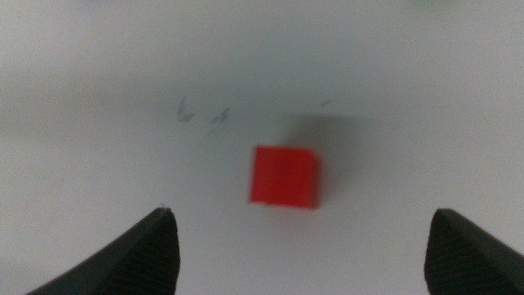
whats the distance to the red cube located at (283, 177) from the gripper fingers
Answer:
Approximately 215 mm.
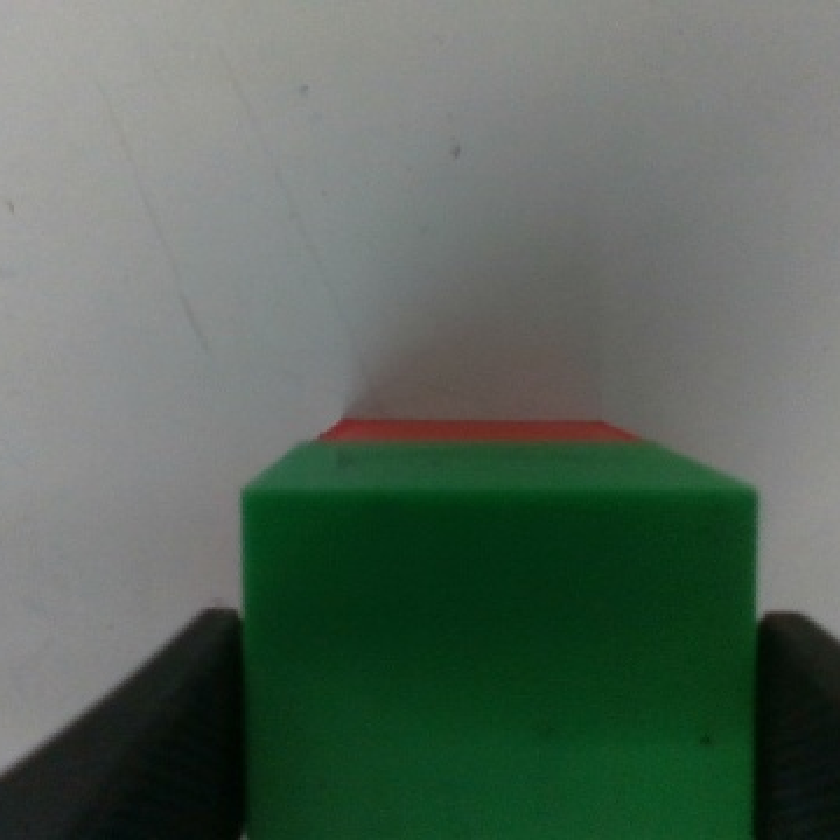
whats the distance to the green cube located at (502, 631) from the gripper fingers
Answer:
Approximately 19 mm.
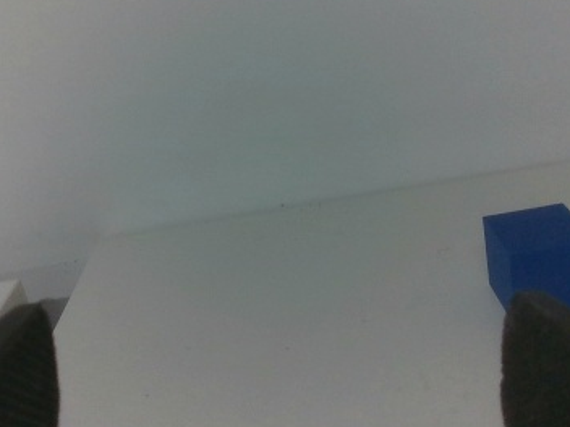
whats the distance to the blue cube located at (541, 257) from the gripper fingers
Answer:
Approximately 347 mm.
